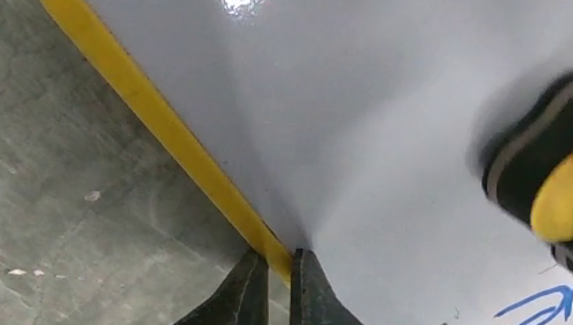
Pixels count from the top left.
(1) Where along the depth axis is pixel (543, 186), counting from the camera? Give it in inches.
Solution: 4.9 inches
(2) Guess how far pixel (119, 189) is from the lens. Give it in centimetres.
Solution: 12.6 centimetres
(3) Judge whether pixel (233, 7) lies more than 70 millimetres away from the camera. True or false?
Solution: True
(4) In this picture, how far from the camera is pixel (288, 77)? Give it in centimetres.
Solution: 11.7 centimetres
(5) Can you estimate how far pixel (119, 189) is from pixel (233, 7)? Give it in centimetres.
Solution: 4.7 centimetres
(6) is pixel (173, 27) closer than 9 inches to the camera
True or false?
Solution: True
